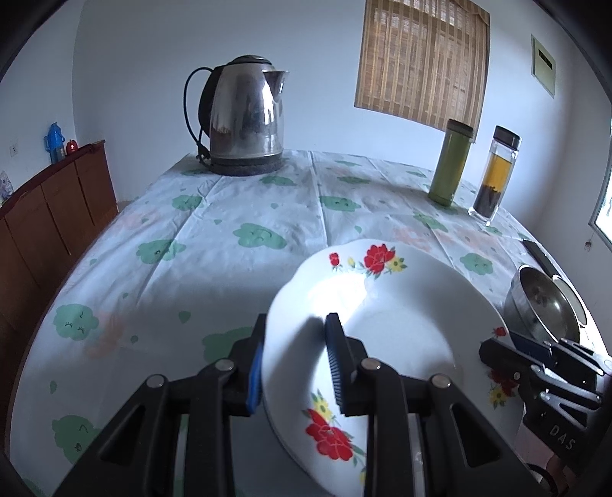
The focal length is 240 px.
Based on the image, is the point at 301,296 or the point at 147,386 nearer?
the point at 147,386

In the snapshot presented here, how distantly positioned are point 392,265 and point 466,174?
7.498ft

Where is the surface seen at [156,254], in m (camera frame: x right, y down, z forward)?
(-0.164, -0.008, 0.233)

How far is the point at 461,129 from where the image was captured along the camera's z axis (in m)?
0.32

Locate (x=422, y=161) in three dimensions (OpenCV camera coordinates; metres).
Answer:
(1.044, -0.847, 1.645)

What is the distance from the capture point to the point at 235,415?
0.218 ft

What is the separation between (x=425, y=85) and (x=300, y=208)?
1.87m

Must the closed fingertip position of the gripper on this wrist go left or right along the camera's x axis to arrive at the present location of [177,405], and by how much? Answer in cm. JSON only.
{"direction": "left", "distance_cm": 4.3}

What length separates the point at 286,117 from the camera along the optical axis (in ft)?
4.76

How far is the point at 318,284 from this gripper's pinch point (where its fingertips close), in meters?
0.03

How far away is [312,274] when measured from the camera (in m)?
0.14

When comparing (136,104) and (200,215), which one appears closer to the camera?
(200,215)

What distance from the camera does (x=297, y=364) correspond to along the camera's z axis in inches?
4.09

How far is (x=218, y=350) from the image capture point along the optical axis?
158mm

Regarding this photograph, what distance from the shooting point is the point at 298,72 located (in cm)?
122.9

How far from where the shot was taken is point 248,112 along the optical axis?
0.37 m

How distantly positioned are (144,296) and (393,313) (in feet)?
0.71

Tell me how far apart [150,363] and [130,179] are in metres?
2.27

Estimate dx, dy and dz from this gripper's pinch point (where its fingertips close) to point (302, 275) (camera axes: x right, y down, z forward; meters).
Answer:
(0.002, -0.027, 0.001)

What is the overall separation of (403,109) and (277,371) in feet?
6.47

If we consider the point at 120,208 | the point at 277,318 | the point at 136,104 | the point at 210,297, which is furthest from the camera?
the point at 120,208

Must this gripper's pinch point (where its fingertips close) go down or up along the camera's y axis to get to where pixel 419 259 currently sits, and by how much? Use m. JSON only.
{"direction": "up", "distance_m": 0.036}

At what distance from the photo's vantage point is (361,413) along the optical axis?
0.07 metres

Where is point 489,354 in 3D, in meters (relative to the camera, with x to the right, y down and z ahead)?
(0.130, 0.064, 0.111)

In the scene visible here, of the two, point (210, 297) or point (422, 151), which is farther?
point (422, 151)

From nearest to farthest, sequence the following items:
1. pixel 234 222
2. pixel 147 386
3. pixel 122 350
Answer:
pixel 147 386
pixel 122 350
pixel 234 222

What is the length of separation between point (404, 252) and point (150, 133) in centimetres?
207.9
